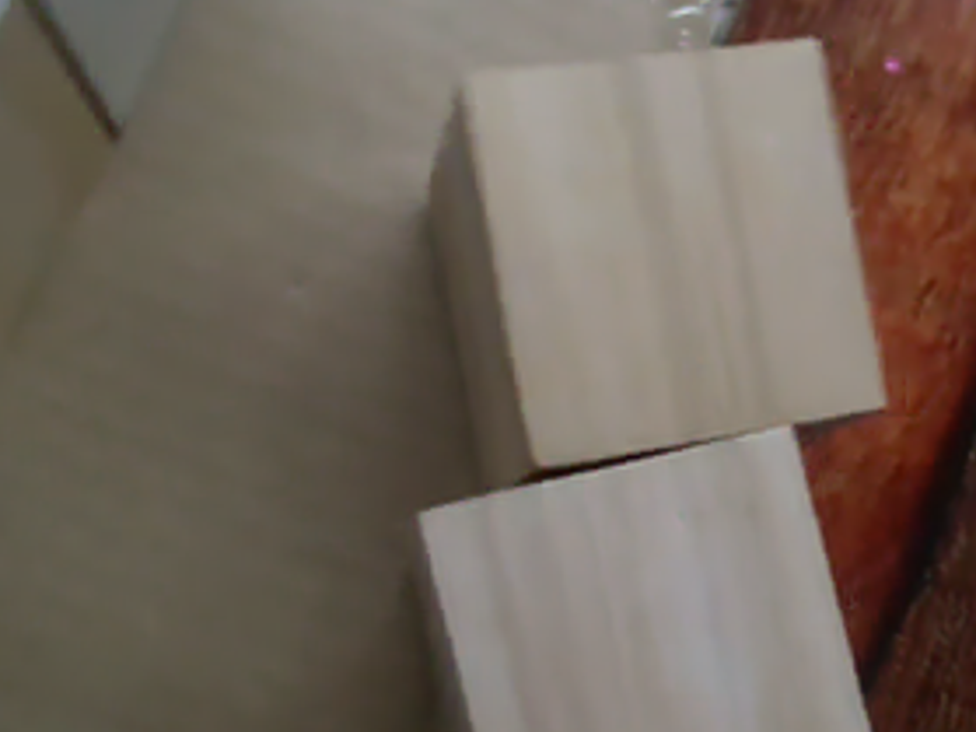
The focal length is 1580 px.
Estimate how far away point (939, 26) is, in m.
0.321
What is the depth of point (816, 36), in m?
0.318
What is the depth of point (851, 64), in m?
0.318
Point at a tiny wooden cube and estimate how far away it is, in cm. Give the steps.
Pixel: (645, 229)
Edges: (613, 65), (685, 444)
Apparent size = sqrt((685 - 613)^2 + (444 - 65)^2) = 386 px
True size ≈ 5.9 cm
Distance from the camera = focal length * true size / apparent size = 1580 * 5.9 / 386 = 24.2 cm
